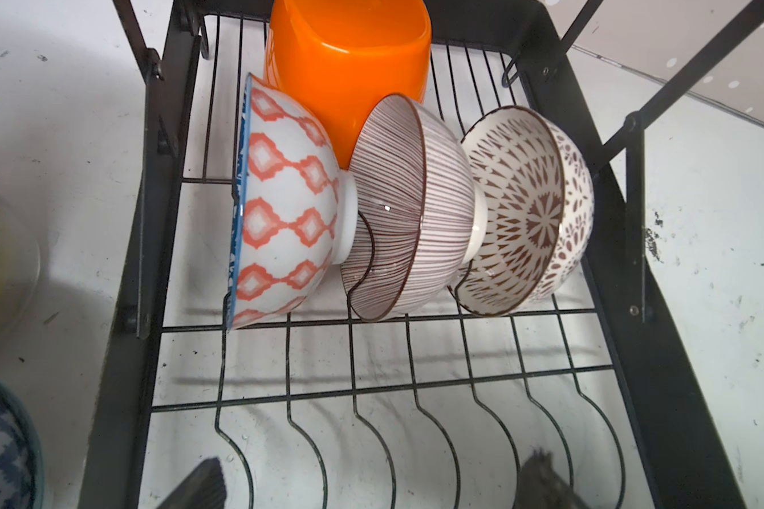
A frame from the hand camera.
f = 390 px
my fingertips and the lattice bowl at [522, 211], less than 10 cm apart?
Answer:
nope
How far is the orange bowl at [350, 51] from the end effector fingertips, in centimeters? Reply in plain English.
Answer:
Straight-line range from the fingertips to the orange bowl at [350, 51]: 19.4 cm.
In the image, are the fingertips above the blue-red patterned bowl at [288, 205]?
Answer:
Nope.
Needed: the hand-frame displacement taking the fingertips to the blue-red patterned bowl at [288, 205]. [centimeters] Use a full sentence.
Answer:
Along the gripper's own axes, the blue-red patterned bowl at [288, 205] is offset from the fingertips by 3.2 cm left, 3.6 cm up and 8.3 cm forward.
